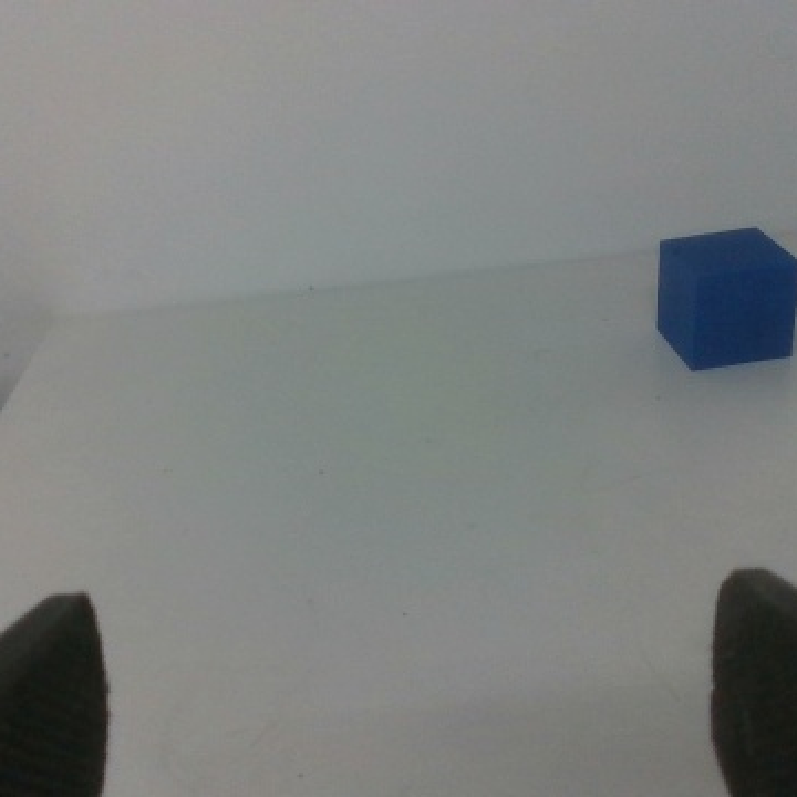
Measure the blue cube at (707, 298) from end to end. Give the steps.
Actual size ≈ 6.8 cm
Edge pixels: (658, 298), (795, 298)
Size in pixels = 795 - 658 = 137 px
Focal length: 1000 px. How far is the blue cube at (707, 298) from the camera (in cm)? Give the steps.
Distance from the camera = focal length · actual size / size in pixels = 1000 · 6.8 / 137 = 49.6 cm
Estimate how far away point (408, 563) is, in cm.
40.2
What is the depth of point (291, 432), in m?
0.50
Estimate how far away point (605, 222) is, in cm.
63.4
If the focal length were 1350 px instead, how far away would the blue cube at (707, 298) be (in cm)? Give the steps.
Distance from the camera = focal length · actual size / size in pixels = 1350 · 6.8 / 137 = 67.0 cm
